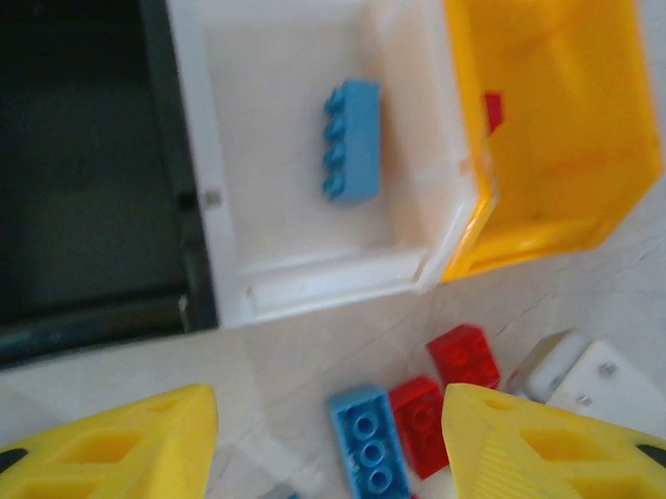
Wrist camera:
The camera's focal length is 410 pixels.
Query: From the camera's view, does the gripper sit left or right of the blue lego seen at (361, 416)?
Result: left
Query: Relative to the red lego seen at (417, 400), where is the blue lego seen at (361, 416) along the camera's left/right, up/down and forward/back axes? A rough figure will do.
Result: left 3 centimeters, down 0 centimeters, back 1 centimeter
